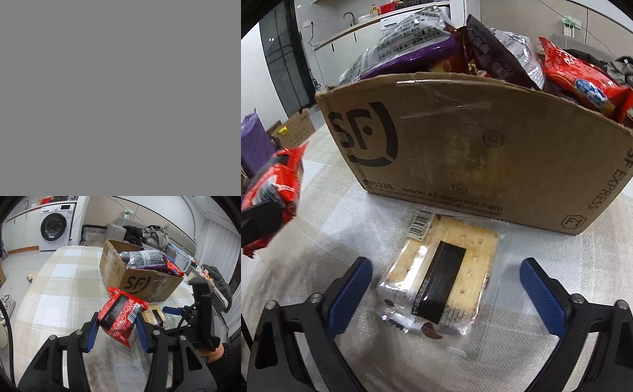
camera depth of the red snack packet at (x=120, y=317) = 108 mm
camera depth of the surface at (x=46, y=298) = 203 mm
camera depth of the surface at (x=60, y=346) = 61 mm
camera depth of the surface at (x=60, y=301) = 216 mm
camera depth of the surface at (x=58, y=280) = 266 mm
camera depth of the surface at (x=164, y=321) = 215 mm
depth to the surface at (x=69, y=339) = 64 mm
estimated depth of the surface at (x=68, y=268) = 327 mm
